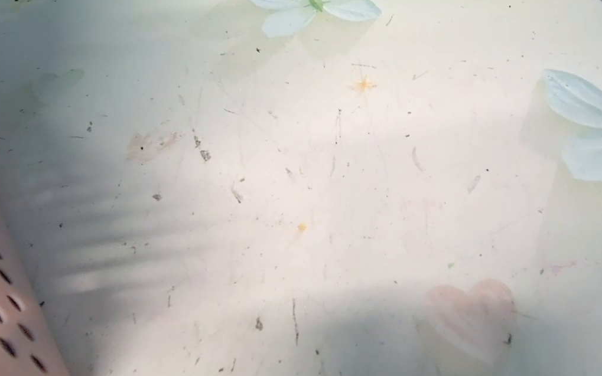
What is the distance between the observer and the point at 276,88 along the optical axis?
0.26 meters

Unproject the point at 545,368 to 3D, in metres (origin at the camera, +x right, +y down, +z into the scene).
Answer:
(0.094, 0.065, 0.140)

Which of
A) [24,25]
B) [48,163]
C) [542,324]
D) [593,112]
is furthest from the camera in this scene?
[24,25]

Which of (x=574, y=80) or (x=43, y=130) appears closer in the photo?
(x=574, y=80)

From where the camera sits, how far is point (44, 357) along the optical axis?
0.17 m

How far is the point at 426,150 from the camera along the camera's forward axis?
21.1cm

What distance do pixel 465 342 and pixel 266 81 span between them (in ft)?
0.63

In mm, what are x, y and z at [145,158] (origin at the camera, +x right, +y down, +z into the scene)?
(-85, -16, 245)

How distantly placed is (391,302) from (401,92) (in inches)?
5.04

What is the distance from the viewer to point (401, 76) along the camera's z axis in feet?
0.82

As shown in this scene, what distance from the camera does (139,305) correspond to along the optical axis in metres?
0.19

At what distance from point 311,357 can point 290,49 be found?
7.78 inches

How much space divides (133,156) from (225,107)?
58mm

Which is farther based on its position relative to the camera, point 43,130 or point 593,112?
point 43,130

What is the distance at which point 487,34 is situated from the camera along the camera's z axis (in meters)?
0.26

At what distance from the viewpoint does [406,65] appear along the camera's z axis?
255 millimetres

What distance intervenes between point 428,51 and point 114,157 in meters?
0.20

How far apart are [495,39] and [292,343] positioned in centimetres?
22.7

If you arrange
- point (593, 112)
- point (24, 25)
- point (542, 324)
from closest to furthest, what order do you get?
point (542, 324), point (593, 112), point (24, 25)

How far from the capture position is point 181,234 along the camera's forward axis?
8.23 inches

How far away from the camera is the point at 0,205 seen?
9.63 inches

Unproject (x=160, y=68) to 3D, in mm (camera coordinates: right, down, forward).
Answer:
(-93, -77, 296)
